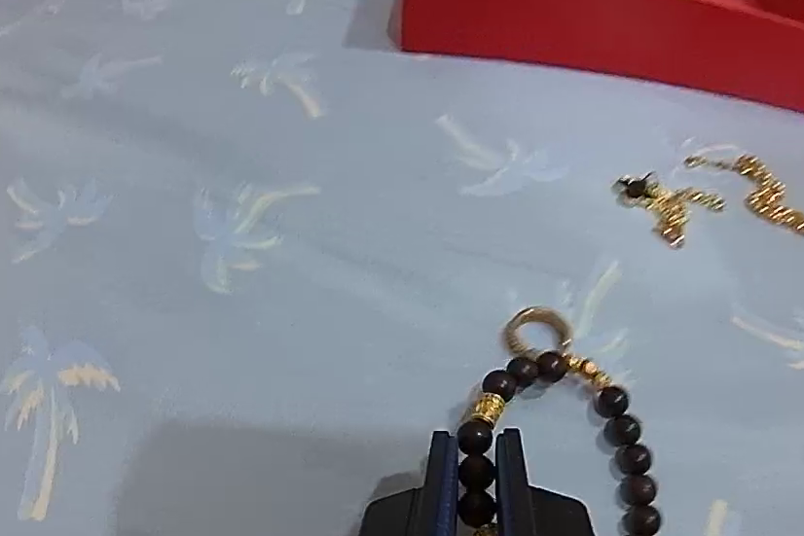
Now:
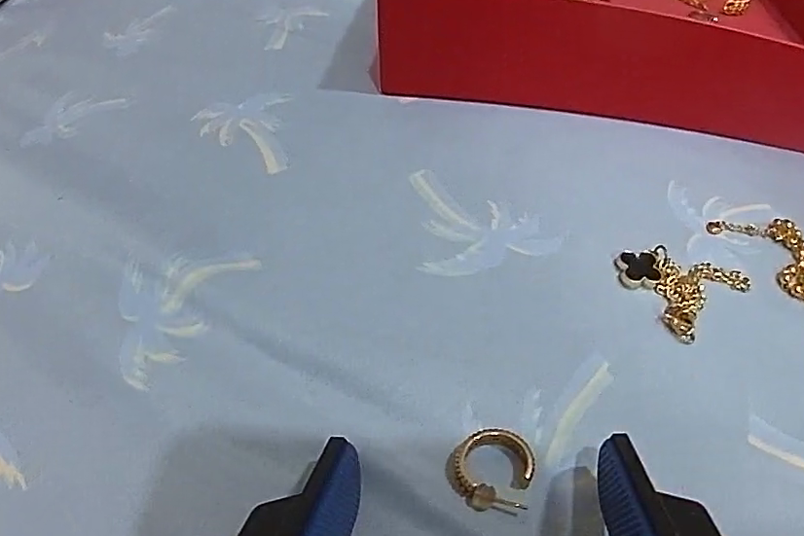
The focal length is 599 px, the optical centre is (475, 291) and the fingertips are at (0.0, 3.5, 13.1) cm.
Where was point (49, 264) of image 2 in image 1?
[113, 198]
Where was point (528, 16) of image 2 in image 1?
out of view
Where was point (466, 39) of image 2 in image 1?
[478, 5]
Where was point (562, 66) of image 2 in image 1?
[558, 29]
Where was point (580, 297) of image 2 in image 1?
[588, 212]
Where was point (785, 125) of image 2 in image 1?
[746, 80]
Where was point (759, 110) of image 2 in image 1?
[724, 67]
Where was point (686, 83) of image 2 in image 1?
[663, 44]
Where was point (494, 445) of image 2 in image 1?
[538, 321]
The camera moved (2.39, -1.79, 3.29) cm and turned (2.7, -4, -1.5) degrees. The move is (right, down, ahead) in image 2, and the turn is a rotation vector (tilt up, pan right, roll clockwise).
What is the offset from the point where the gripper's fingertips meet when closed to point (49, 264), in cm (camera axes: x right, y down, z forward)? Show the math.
Match in image 1: (113, 198)
Lens distortion: too large to triangulate
Depth ~ 15.5 cm
Right of the camera ~ -13.5 cm
Down from the camera ~ -0.9 cm
Offset = (right, down, depth) - fingertips = (-13.5, -0.9, 15.5) - (0.0, 3.5, 13.1) = (-13.5, -4.4, 2.4) cm
If I closed now, would that point be between the fingertips? no
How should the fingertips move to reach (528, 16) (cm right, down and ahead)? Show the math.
Match in image 1: out of view, so can't triangulate
Depth ~ 19.5 cm
Right of the camera ~ 1.9 cm
Down from the camera ~ -9.7 cm
Offset = (right, down, depth) - fingertips = (1.9, -9.7, 19.5) - (0.0, 3.5, 13.1) = (1.9, -13.2, 6.4) cm
If I closed now, would that point be between the fingertips? no
